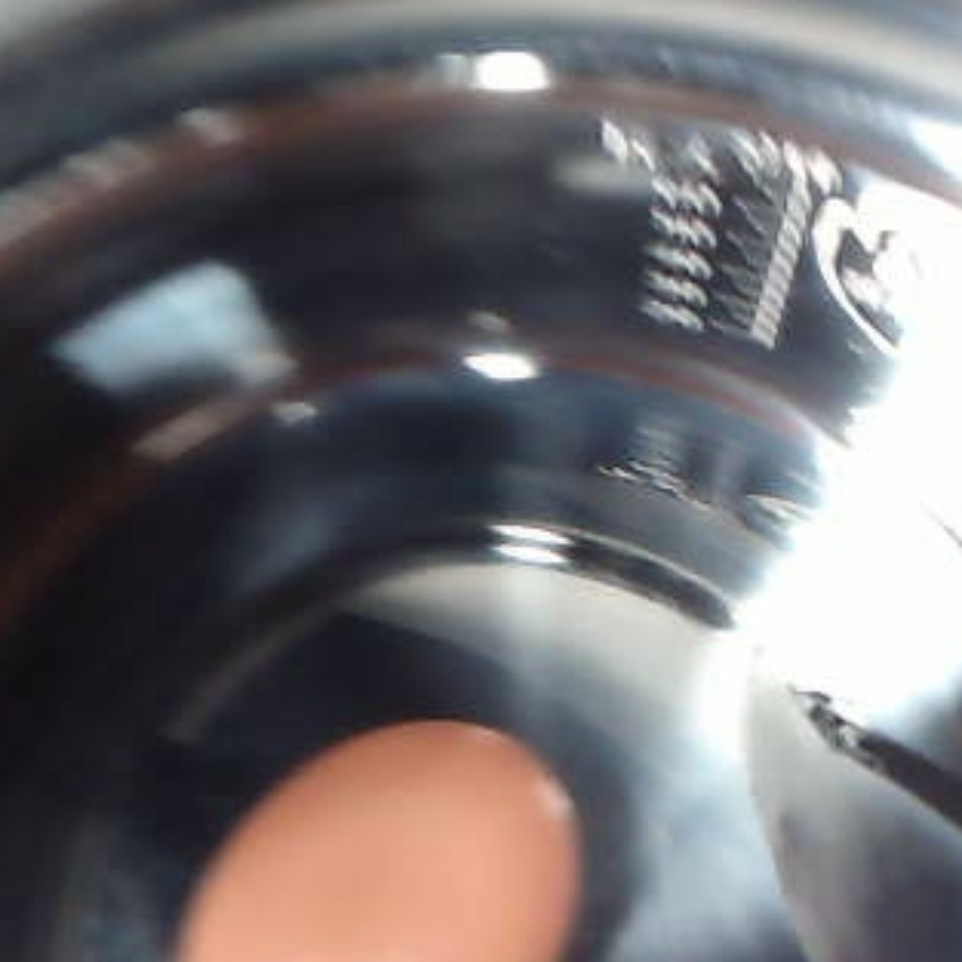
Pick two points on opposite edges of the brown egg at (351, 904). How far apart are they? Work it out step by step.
Physical size ≈ 4.9 cm
Opposite edges: (200, 884), (572, 934)
Size in pixels = √((572 - 200)² + (934 - 884)²) = 375 px
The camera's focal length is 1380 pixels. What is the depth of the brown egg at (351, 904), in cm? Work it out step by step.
Depth = focal length · physical size / size in pixels = 1380 · 4.9 / 375 = 18.0 cm
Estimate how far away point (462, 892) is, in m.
0.172
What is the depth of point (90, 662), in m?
0.225
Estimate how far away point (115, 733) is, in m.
0.229
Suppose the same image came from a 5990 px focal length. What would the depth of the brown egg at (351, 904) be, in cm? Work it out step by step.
Depth = focal length · physical size / size in pixels = 5990 · 4.9 / 375 = 78.3 cm
